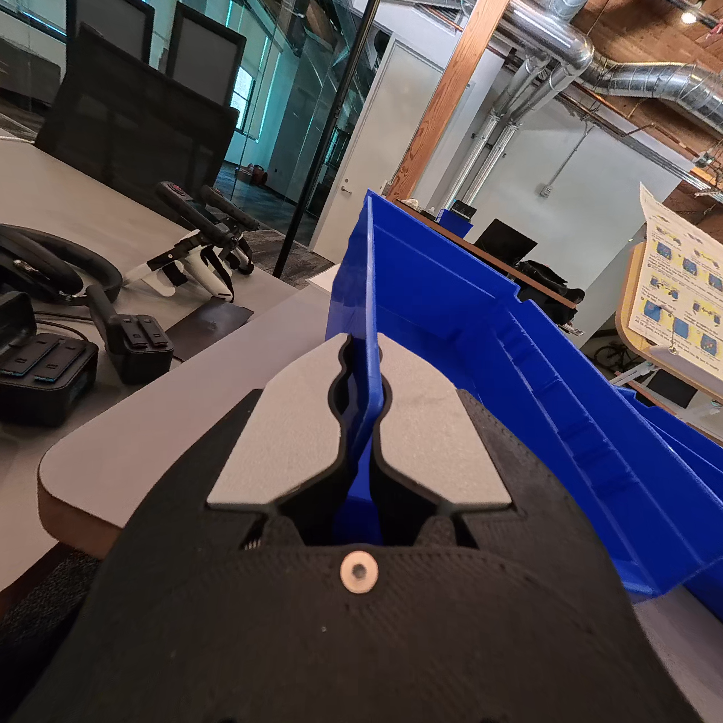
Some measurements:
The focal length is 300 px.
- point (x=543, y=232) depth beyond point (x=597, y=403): 4020 millimetres
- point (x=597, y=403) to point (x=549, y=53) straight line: 3473 millimetres
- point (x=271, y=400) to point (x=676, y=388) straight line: 3882 millimetres
